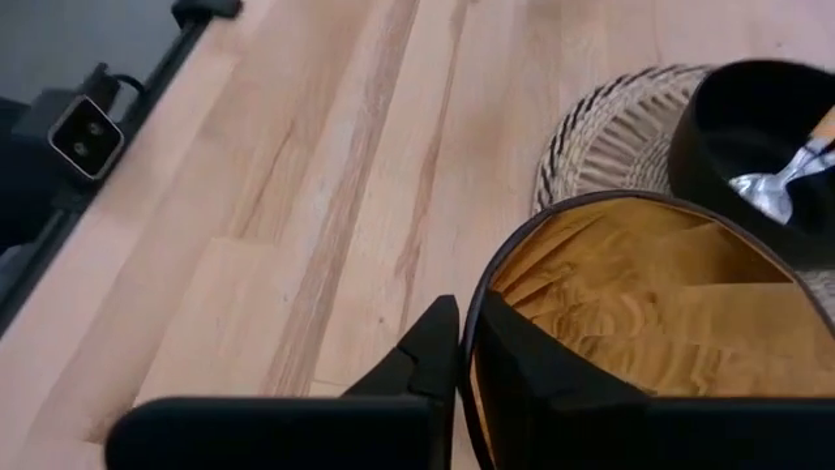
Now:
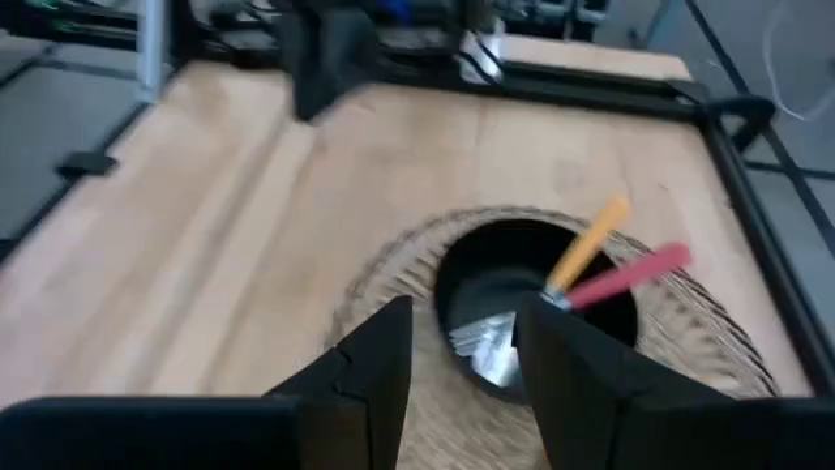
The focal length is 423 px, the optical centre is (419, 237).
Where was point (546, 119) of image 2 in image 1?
out of view
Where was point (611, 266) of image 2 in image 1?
out of view
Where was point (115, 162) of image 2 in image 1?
[242, 5]
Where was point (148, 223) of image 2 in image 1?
[297, 72]
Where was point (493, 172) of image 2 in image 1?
[677, 29]
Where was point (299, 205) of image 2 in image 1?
[465, 57]
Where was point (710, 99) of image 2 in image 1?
out of view
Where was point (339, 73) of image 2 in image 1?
out of view
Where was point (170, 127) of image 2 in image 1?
out of view
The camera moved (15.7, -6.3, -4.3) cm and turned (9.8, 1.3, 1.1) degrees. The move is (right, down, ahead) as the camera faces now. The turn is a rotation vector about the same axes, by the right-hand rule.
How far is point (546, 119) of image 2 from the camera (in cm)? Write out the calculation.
Same point in image 1: out of view, so can't triangulate
Depth: about 56.7 cm
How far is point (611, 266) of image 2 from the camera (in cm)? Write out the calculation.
Same point in image 1: out of view, so can't triangulate
Depth: about 34.5 cm
